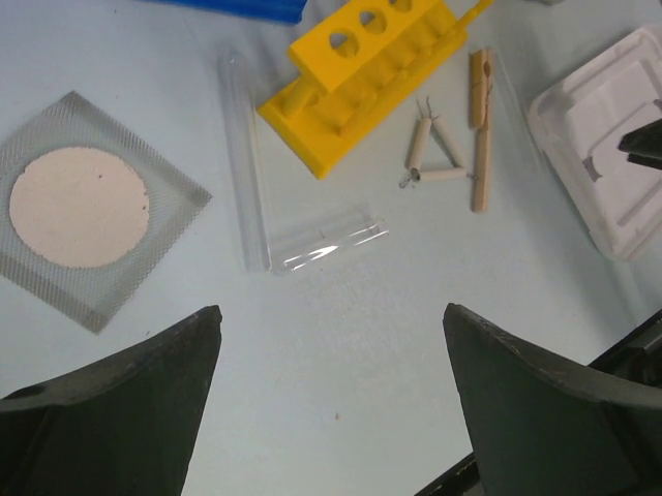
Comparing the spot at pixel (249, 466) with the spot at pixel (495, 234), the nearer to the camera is the spot at pixel (249, 466).
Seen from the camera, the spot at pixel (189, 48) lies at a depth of 12.8 inches.
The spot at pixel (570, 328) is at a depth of 17.2 inches.
